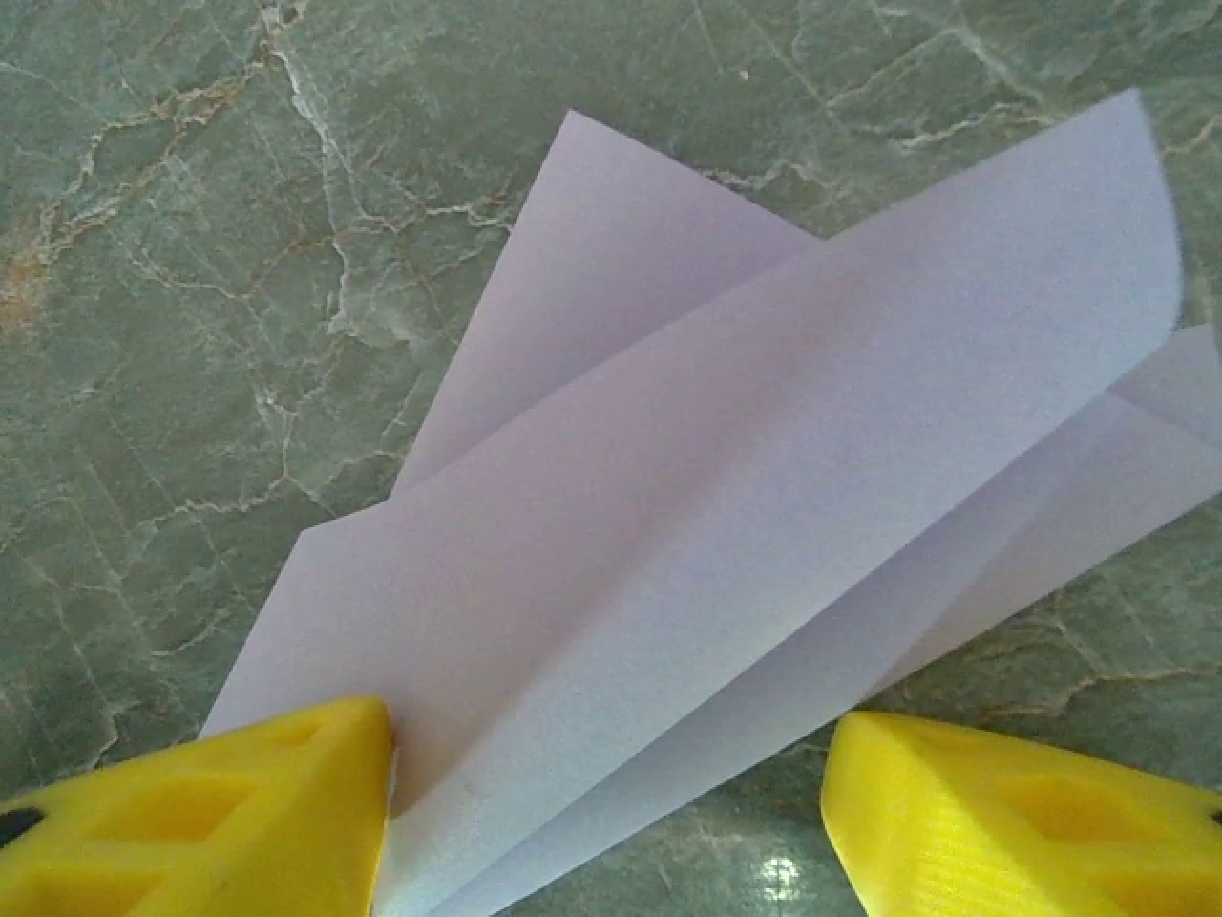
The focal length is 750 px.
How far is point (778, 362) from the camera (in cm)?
8.5
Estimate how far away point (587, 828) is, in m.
0.100
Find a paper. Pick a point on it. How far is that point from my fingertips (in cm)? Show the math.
Where the fingertips would meet: pixel (621, 733), depth ≈ 9.3 cm
Paper: pixel (548, 600), depth ≈ 9.5 cm
Ahead = object depth − fingertip depth = 9.5 − 9.3 = 0.2 cm
Right of the fingertips ≈ -0.9 cm
Down from the fingertips ≈ -1.6 cm
Distance = √(ahead² + right² + down²) = √(0.2² + (-0.9)² + (-1.6)²) = 1.8 cm
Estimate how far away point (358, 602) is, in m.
0.106
